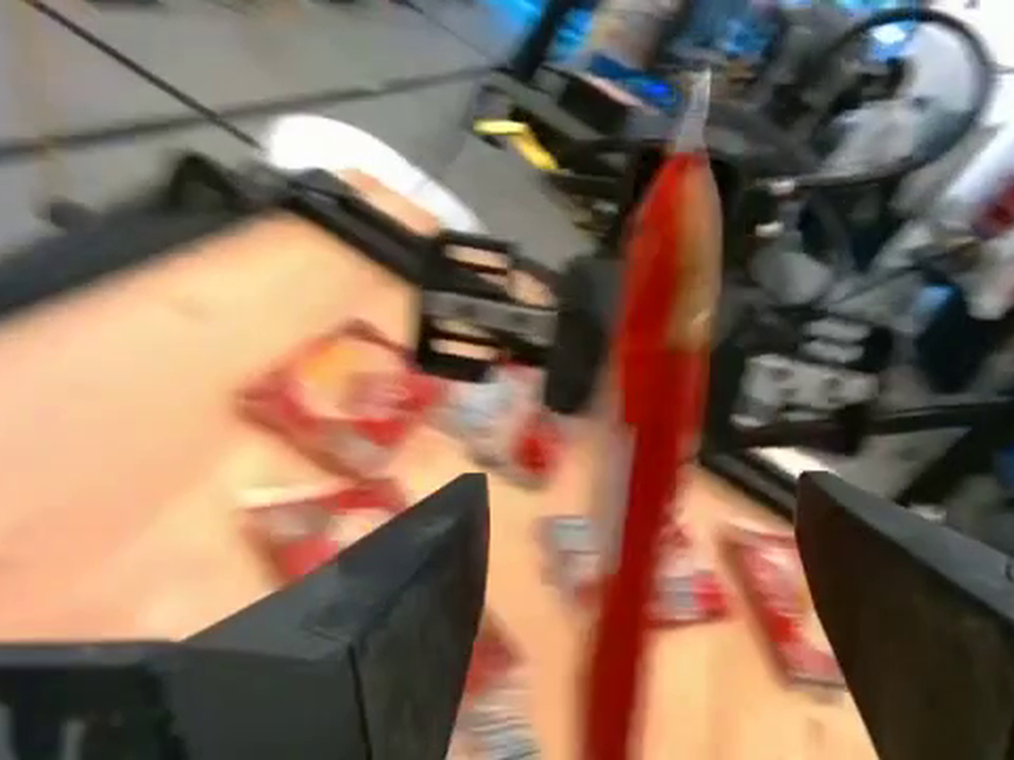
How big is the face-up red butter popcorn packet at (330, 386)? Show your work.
Physical size: about 10.6 cm
Opposite edges: (290, 354), (400, 443)
Size in pixels = sqrt((400 - 290)^2 + (443 - 354)^2) = 141 px
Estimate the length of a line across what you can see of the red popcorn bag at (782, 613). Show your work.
Physical size: about 15.2 cm
Opposite edges: (753, 530), (806, 682)
Size in pixels = sqrt((806 - 753)^2 + (682 - 530)^2) = 161 px
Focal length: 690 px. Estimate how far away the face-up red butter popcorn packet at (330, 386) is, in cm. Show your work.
Distance from the camera = focal length * physical size / size in pixels = 690 * 10.6 / 141 = 51.9 cm
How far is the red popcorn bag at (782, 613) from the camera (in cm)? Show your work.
Distance from the camera = focal length * physical size / size in pixels = 690 * 15.2 / 161 = 65.1 cm
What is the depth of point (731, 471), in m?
0.747
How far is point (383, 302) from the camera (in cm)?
65.2
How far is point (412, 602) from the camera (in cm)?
7.1
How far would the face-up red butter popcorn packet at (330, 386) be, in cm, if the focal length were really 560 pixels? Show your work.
Distance from the camera = focal length * physical size / size in pixels = 560 * 10.6 / 141 = 42.1 cm
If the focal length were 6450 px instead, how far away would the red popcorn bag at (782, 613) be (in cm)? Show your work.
Distance from the camera = focal length * physical size / size in pixels = 6450 * 15.2 / 161 = 608.9 cm
